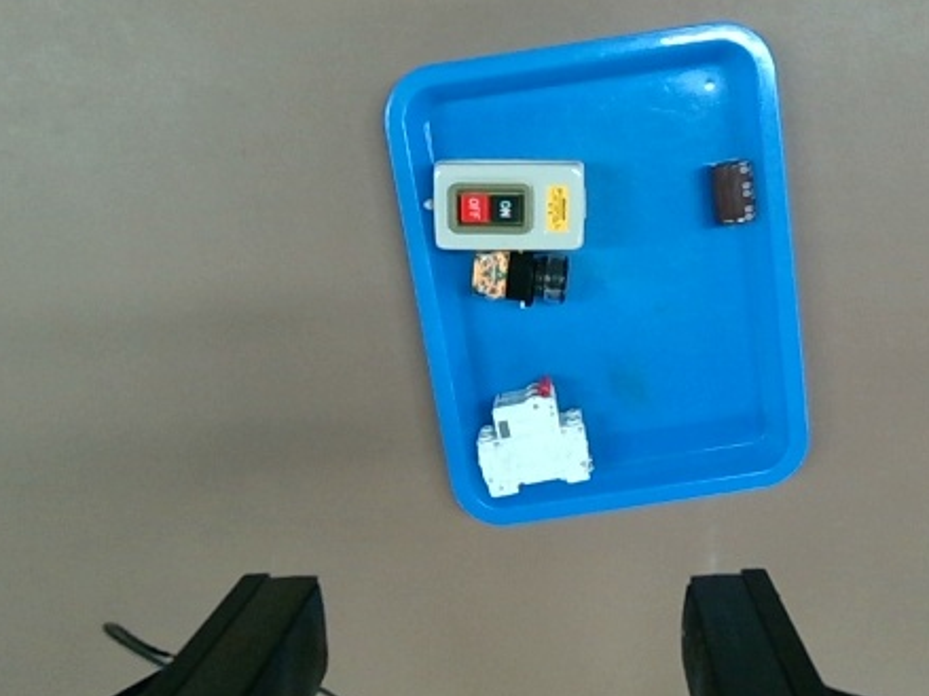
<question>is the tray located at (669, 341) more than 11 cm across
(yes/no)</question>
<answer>yes</answer>
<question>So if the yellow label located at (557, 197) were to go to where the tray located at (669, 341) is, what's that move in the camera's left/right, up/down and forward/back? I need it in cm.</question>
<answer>right 8.2 cm / down 9.5 cm / forward 7.3 cm</answer>
